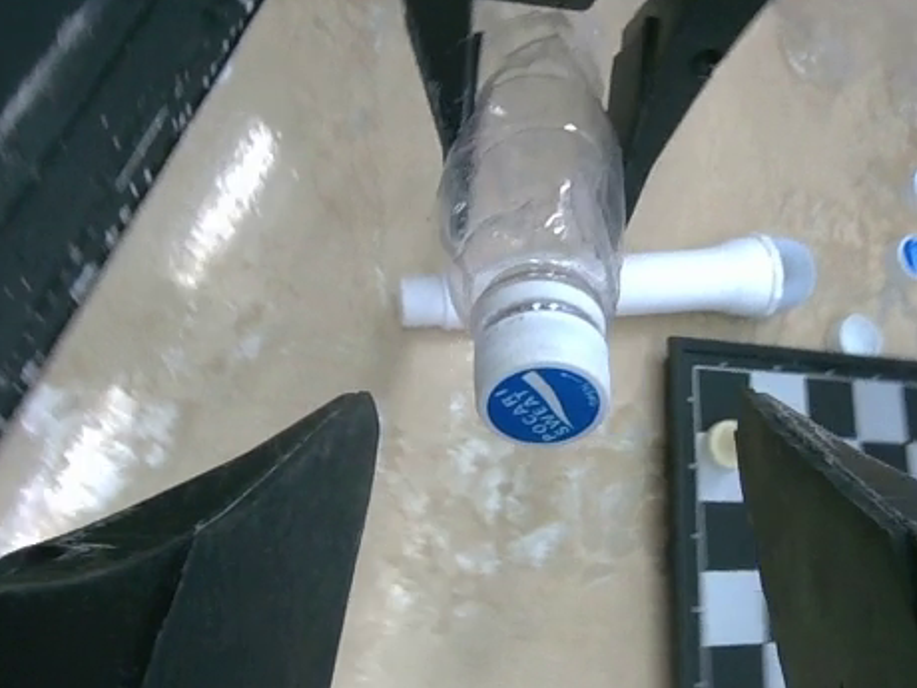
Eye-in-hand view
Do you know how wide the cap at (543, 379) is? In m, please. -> 0.028 m
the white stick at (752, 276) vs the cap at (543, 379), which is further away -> the white stick
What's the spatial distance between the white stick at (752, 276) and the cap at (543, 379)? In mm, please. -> 284 mm
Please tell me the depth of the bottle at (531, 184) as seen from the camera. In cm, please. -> 19.6 cm
